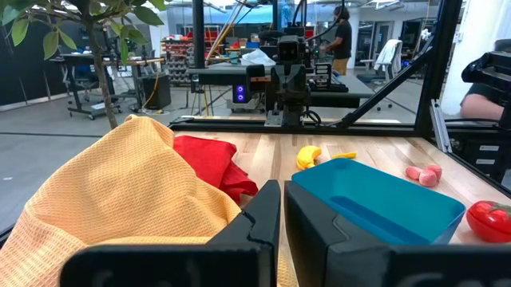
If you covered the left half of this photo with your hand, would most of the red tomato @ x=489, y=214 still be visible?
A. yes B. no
A

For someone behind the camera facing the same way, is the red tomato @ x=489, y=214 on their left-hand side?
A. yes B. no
B

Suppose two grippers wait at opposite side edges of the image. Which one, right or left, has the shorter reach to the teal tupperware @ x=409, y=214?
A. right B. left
A

